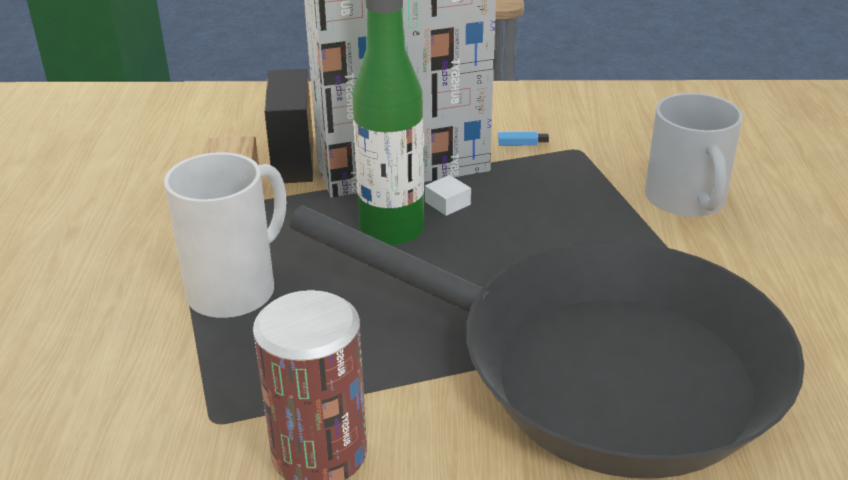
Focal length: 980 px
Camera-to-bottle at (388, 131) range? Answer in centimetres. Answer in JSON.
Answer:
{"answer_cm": 82.3}
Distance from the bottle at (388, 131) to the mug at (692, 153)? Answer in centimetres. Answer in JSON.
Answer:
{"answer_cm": 28.0}
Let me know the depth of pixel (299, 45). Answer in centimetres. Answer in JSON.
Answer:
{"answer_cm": 322.8}
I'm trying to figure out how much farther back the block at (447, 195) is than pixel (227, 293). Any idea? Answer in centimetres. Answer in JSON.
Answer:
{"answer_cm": 13.0}
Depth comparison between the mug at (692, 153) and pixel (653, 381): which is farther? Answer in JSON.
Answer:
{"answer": "mug at (692, 153)"}
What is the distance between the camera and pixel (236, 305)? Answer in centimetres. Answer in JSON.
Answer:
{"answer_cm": 80.1}
